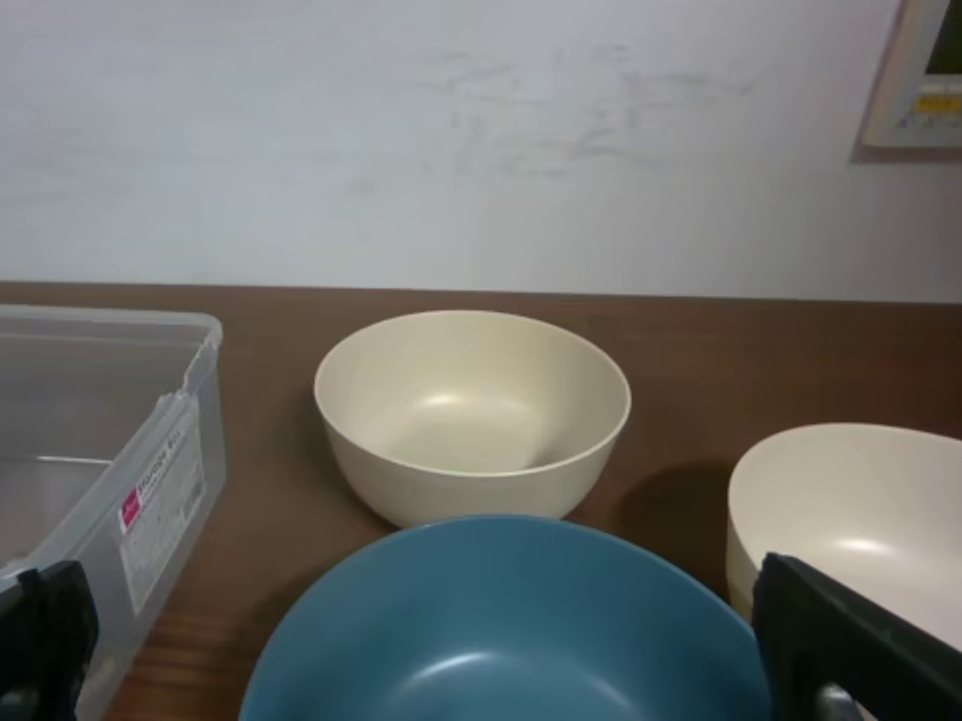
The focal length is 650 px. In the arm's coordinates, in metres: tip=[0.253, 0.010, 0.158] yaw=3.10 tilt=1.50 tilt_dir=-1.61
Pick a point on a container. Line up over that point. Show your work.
Container: at (1, 443)
Going straight down, the gripper lands: below the picture
Error right in the picture ≈ -0.254 m
Error up in the picture ≈ 0.259 m
Picture right, in the arm's axes = (cos(yaw), sin(yaw)) = (cos(3.10), sin(3.10)) = (-0.999, 0.042)
Picture up, in the arm's axes = (-sin(yaw), cos(yaw)) = (-0.042, -0.999)
Move = error right × picture right + error up × picture up = -0.254 × (-0.999, 0.042) + 0.259 × (-0.042, -0.999) = (0.243, -0.269) m
New position = tip + move = (0.253, 0.010) + (0.243, -0.269) = (0.496, -0.259) m
Length of the move = √(0.243² + (-0.269)²) = 0.363 m
Already lined up (within 0.02 m)? 0.363 ≥ 0.02, so no
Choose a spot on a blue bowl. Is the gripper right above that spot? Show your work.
Blue bowl: at (496, 617)
Going straight down, the gripper lands: below the picture
Error right in the picture ≈ 0.035 m
Error up in the picture ≈ 0.115 m
Picture right, in the arm's axes = (cos(yaw), sin(yaw)) = (cos(3.10), sin(3.10)) = (-0.999, 0.042)
Picture up, in the arm's axes = (-sin(yaw), cos(yaw)) = (-0.042, -0.999)
Move = error right × picture right + error up × picture up = 0.035 × (-0.999, 0.042) + 0.115 × (-0.042, -0.999) = (-0.040, -0.113) m
New position = tip + move = (0.253, 0.010) + (-0.040, -0.113) = (0.213, -0.103) m
Length of the move = √((-0.040)² + (-0.113)²) = 0.120 m
Lined up (within 0.02 m)? 0.120 ≥ 0.02, so no
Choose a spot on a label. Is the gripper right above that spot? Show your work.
Label: at (161, 501)
Going straight down, the gripper lands: below the picture
Error right in the picture ≈ -0.111 m
Error up in the picture ≈ 0.156 m
Picture right, in the arm's axes = (cos(yaw), sin(yaw)) = (cos(3.10), sin(3.10)) = (-0.999, 0.042)
Picture up, in the arm's axes = (-sin(yaw), cos(yaw)) = (-0.042, -0.999)
Move = error right × picture right + error up × picture up = -0.111 × (-0.999, 0.042) + 0.156 × (-0.042, -0.999) = (0.104, -0.161) m
New position = tip + move = (0.253, 0.010) + (0.104, -0.161) = (0.357, -0.151) m
Length of the move = √(0.104² + (-0.161)²) = 0.192 m
Lined up (within 0.02 m)? 0.192 ≥ 0.02, so no
